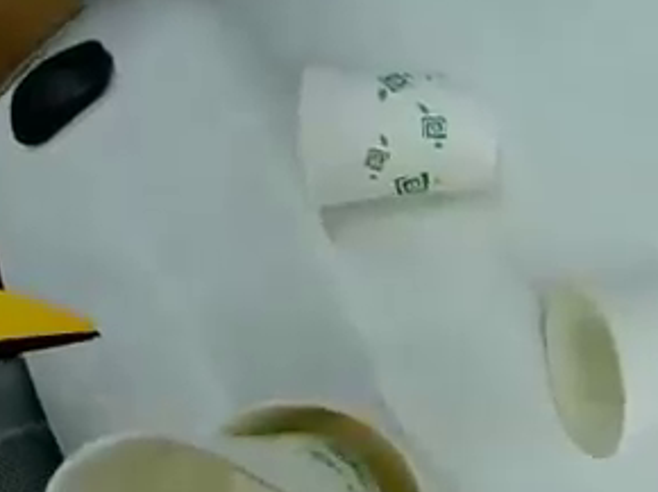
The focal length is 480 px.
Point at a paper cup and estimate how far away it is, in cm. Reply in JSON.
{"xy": [382, 137], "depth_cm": 18.8}
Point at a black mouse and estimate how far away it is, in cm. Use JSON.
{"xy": [69, 80], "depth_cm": 27.3}
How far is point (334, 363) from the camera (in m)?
0.23
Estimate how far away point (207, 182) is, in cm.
26.2
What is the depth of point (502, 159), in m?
0.24
